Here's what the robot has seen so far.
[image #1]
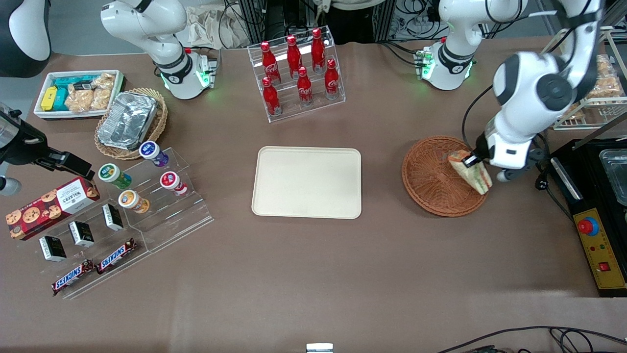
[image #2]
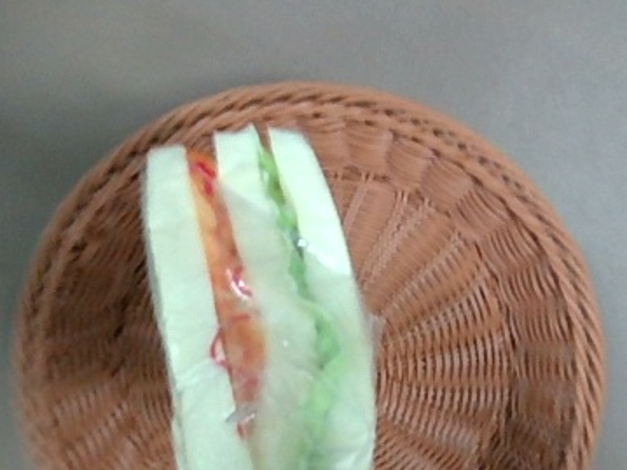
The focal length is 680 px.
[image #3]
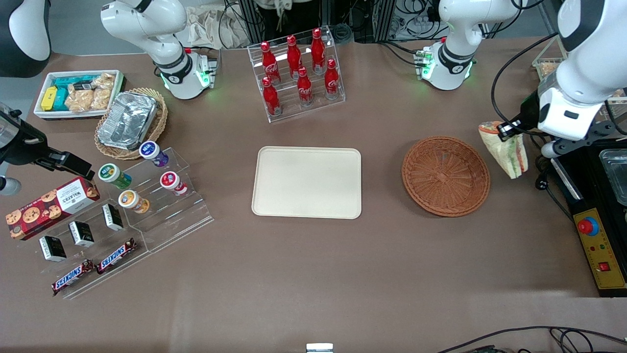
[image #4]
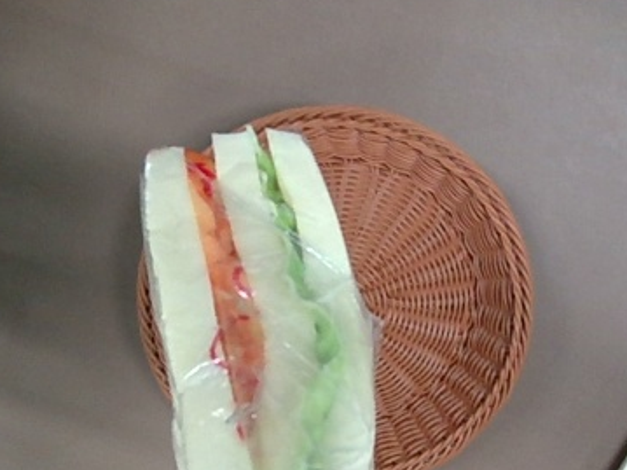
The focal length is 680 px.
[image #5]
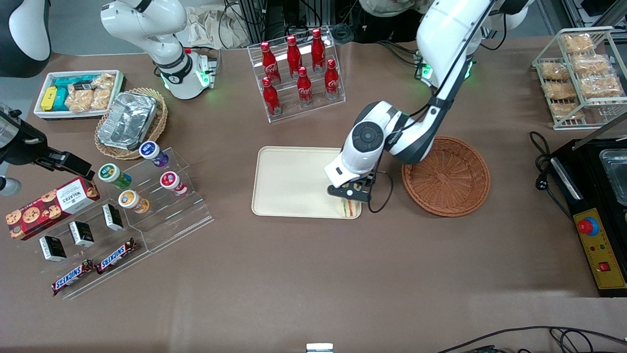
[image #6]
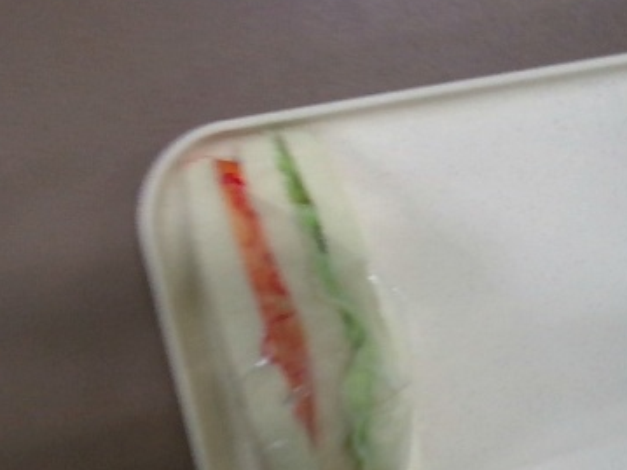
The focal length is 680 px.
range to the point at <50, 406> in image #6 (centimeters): 25.6
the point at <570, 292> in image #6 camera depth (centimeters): 24.9
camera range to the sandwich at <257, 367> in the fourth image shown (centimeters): 12.2
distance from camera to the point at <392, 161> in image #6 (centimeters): 24.2
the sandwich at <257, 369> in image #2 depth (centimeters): 12.1
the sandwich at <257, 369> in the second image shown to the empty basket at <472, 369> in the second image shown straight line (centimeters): 26.6
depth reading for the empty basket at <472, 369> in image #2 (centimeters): 36.3
